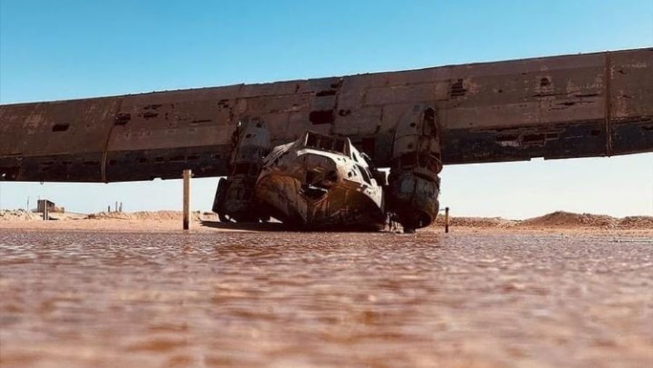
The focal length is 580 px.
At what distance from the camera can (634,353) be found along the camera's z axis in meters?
0.96

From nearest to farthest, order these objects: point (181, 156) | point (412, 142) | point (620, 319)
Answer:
point (620, 319)
point (412, 142)
point (181, 156)

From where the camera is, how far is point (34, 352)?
903mm

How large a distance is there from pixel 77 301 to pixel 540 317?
1.10 m

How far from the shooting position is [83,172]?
81.3 ft

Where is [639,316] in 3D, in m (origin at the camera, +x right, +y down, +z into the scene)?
(0.72, 0.30, 1.33)

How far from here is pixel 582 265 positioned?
2.88 meters

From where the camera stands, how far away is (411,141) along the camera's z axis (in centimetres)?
1891

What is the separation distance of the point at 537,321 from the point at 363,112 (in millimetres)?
21263

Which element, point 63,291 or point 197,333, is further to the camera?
point 63,291

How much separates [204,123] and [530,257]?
854 inches

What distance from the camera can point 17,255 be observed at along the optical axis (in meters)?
2.98

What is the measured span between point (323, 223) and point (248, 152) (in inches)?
219

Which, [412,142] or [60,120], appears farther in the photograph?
[60,120]

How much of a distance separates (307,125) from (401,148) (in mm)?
5165

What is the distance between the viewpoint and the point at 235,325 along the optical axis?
1.16 m

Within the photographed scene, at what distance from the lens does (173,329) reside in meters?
1.10

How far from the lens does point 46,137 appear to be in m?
26.0

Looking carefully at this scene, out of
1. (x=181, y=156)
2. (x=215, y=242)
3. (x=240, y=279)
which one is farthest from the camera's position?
(x=181, y=156)

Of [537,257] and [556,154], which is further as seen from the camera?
[556,154]

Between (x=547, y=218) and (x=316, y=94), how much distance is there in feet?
95.8

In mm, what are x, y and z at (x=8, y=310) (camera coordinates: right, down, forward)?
(-706, 280, 1288)

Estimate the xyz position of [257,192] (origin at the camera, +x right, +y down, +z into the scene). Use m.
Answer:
(-1.98, 0.25, 16.58)
